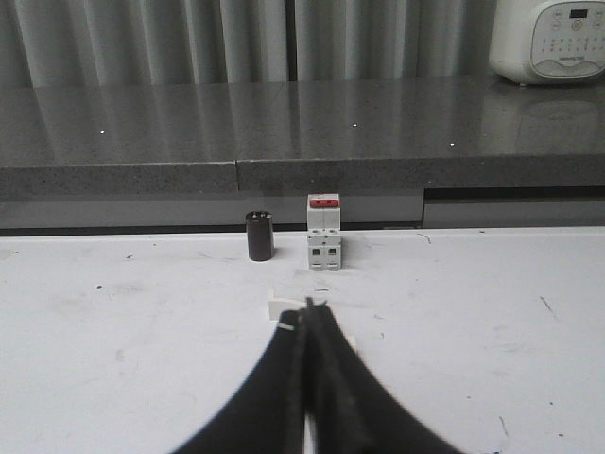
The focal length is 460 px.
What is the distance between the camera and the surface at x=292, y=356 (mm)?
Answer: 88 mm
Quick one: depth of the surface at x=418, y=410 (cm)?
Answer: 32.6 cm
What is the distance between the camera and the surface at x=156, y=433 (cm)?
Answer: 31.8 cm
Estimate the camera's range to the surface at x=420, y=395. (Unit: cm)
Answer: 33.7 cm
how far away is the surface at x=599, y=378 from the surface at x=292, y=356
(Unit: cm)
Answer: 35.2 cm
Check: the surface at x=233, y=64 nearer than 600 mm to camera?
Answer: nope
